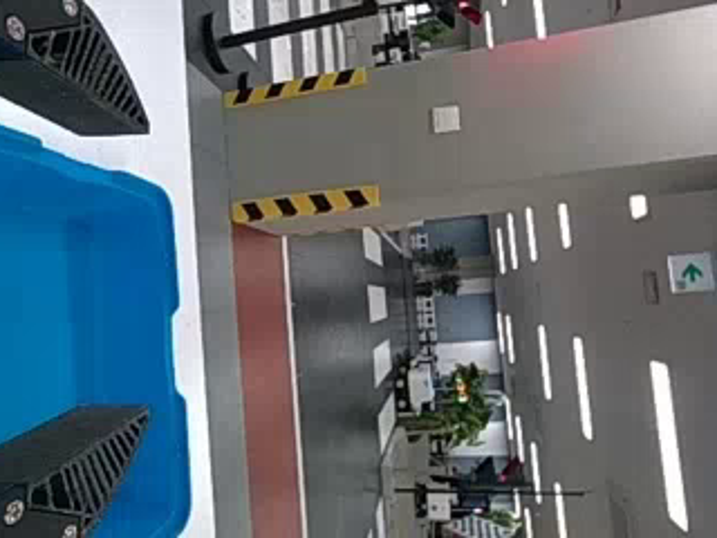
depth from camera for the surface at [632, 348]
Roughly 4.58 meters from the viewpoint.
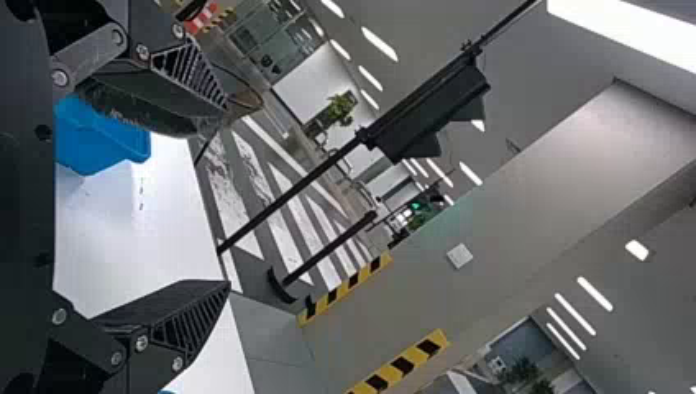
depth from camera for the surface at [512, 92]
Roughly 3.74 meters from the viewpoint.
